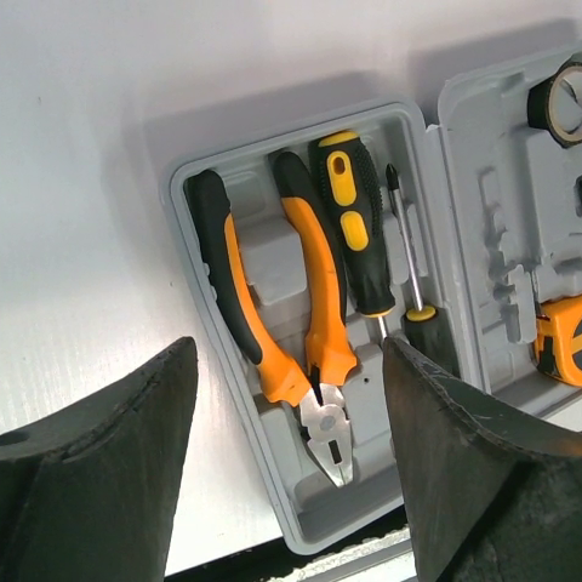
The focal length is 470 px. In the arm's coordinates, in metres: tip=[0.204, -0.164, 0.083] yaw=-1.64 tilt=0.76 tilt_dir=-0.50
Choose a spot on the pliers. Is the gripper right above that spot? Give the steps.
Pliers: at (314, 391)
Where the gripper would land: (246, 315)
Offset right in the picture ≈ 0.033 m
Offset up in the picture ≈ -0.040 m
Picture right, in the arm's axes = (cos(yaw), sin(yaw)) = (cos(-1.64), sin(-1.64)) = (-0.069, -0.998)
Picture up, in the arm's axes = (-sin(yaw), cos(yaw)) = (0.998, -0.069)
Move = offset right × picture right + offset up × picture up = 0.033 × (-0.069, -0.998) + (-0.040) × (0.998, -0.069) = (-0.042, -0.030) m
Target = tip + move = (0.204, -0.164) + (-0.042, -0.030) = (0.162, -0.194) m
Length of the move = √((-0.042)² + (-0.030)²) = 0.052 m
Lined up (within 0.02 m)? 0.052 ≥ 0.02, so no
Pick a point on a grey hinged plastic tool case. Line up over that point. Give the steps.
Grey hinged plastic tool case: at (495, 215)
Where the gripper would land: (246, 315)
Offset right in the picture ≈ 0.142 m
Offset up in the picture ≈ 0.037 m
Picture right, in the arm's axes = (cos(yaw), sin(yaw)) = (cos(-1.64), sin(-1.64)) = (-0.069, -0.998)
Picture up, in the arm's axes = (-sin(yaw), cos(yaw)) = (0.998, -0.069)
Move = offset right × picture right + offset up × picture up = 0.142 × (-0.069, -0.998) + 0.037 × (0.998, -0.069) = (0.027, -0.144) m
Target = tip + move = (0.204, -0.164) + (0.027, -0.144) = (0.231, -0.308) m
Length of the move = √(0.027² + (-0.144)²) = 0.147 m
Lined up already (within 0.02 m)? 0.147 ≥ 0.02, so no
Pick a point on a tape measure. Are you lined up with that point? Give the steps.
Tape measure: at (581, 340)
Where the gripper would land: (246, 315)
Offset right in the picture ≈ 0.200 m
Offset up in the picture ≈ -0.035 m
Picture right, in the arm's axes = (cos(yaw), sin(yaw)) = (cos(-1.64), sin(-1.64)) = (-0.069, -0.998)
Picture up, in the arm's axes = (-sin(yaw), cos(yaw)) = (0.998, -0.069)
Move = offset right × picture right + offset up × picture up = 0.200 × (-0.069, -0.998) + (-0.035) × (0.998, -0.069) = (-0.049, -0.197) m
Target = tip + move = (0.204, -0.164) + (-0.049, -0.197) = (0.155, -0.361) m
Length of the move = √((-0.049)² + (-0.197)²) = 0.203 m
Lined up (within 0.02 m)? 0.203 ≥ 0.02, so no
